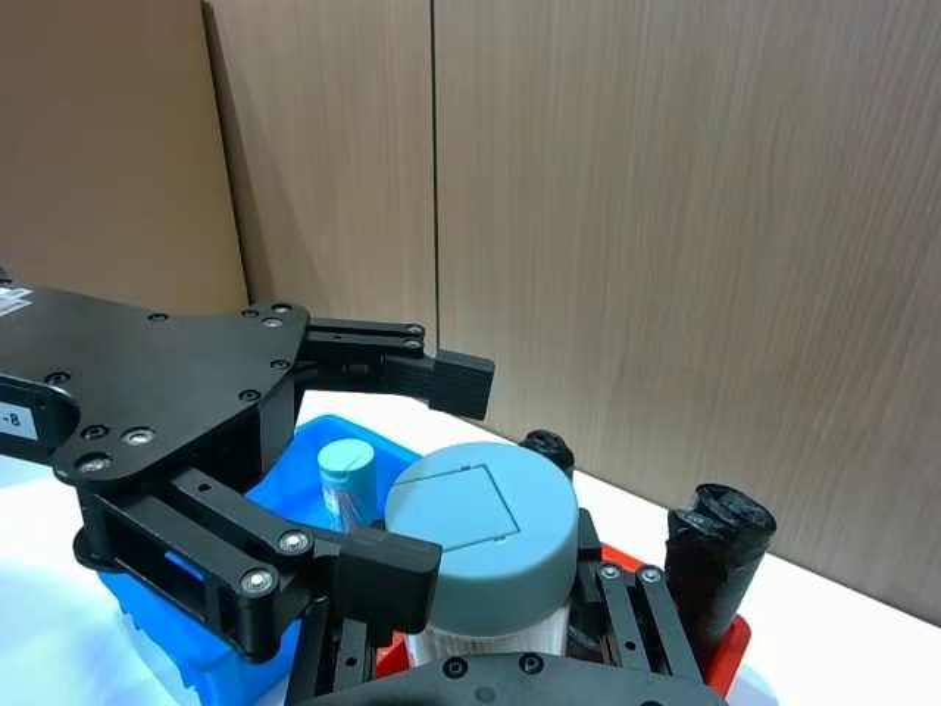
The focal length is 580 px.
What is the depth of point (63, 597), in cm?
46.9
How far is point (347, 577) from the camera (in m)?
0.108
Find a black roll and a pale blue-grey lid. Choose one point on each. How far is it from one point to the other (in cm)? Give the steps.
Black roll: pixel (721, 537), depth ≈ 32.2 cm
Pale blue-grey lid: pixel (494, 503), depth ≈ 13.4 cm
Gap in the image plane ≈ 15.2 cm
Depth gap = 32.2 − 13.4 = 18.8 cm
Total distance = √(gap in the image plane² + depth gap²) = √(15.2² + 18.8²) = 24.2 cm
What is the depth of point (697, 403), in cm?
52.3
